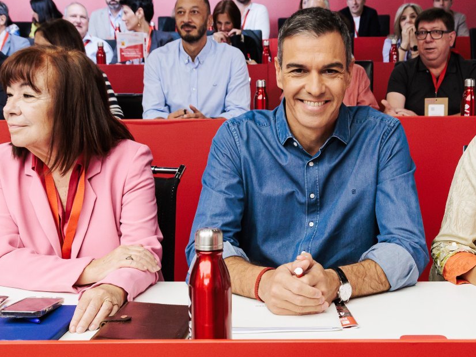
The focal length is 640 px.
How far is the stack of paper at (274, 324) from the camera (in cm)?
118.8
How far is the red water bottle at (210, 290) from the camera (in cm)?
91.2
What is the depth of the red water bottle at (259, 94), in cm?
369.5
